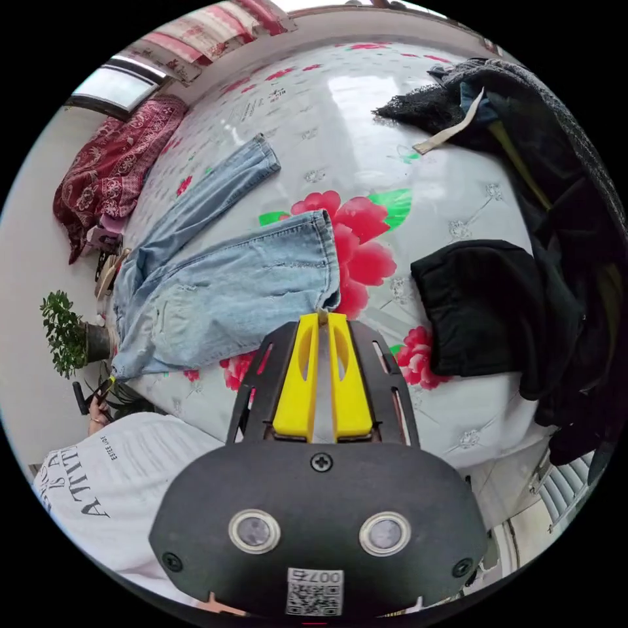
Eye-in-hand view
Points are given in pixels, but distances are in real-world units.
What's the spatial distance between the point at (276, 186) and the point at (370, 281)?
Roughly 9.1in.
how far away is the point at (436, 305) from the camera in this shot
Roughly 6.6in.
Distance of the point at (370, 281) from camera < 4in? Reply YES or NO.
NO.
